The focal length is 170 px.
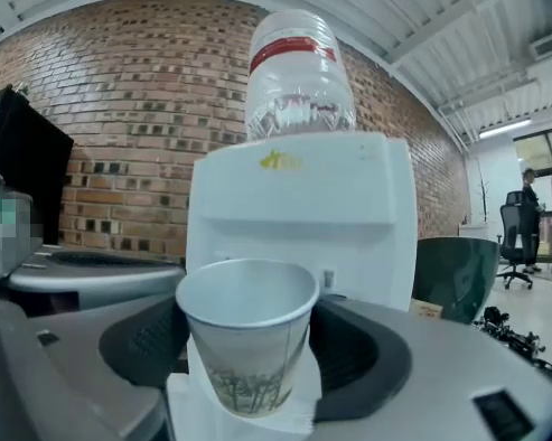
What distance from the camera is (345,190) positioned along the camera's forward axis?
173 millimetres

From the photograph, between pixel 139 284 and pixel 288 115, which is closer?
pixel 139 284

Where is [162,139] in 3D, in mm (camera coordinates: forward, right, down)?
(535, -443, -326)

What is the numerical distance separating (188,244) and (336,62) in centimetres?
43.5

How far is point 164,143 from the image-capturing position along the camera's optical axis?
1.765ft

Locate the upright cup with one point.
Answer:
(250, 332)

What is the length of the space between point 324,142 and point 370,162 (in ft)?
0.178

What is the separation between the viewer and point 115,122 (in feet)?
1.449

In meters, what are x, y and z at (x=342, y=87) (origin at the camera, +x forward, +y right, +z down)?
(0.254, 0.129, -0.237)

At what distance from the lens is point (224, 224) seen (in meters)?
0.219

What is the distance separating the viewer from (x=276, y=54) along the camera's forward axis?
24.0 cm

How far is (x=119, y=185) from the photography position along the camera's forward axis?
46.7 centimetres

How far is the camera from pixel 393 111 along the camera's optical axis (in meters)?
1.240

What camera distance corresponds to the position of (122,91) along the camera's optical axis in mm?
437

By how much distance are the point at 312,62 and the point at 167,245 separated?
0.691 meters

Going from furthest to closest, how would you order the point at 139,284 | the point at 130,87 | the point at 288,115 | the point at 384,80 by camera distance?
the point at 384,80
the point at 130,87
the point at 288,115
the point at 139,284

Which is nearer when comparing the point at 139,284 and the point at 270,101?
the point at 139,284

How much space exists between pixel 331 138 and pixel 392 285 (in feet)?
0.562
